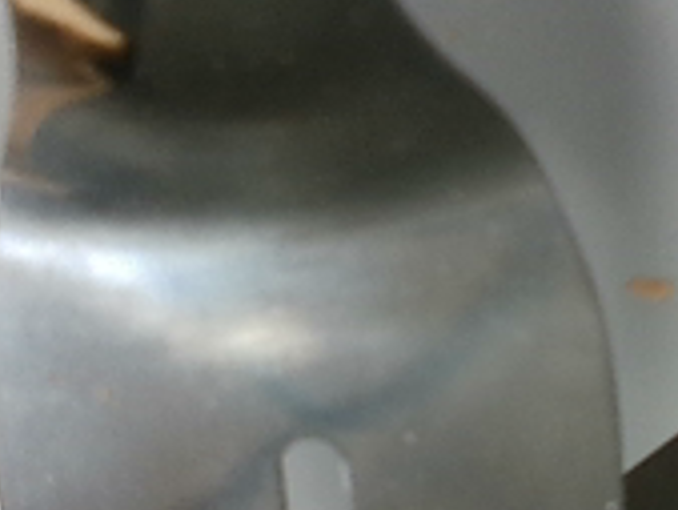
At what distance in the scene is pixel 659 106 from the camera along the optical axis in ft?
0.493

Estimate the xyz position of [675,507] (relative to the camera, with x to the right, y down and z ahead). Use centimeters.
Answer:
(10.8, 8.1, 38.4)

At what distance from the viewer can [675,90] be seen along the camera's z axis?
0.490ft

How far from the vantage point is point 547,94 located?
148 mm

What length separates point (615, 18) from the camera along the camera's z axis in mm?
145

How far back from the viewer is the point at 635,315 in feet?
0.537

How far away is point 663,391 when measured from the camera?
0.558 feet

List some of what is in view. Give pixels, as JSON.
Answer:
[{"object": "metal fork", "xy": [290, 347]}]

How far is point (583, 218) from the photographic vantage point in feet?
0.512

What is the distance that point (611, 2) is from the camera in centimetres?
14.4
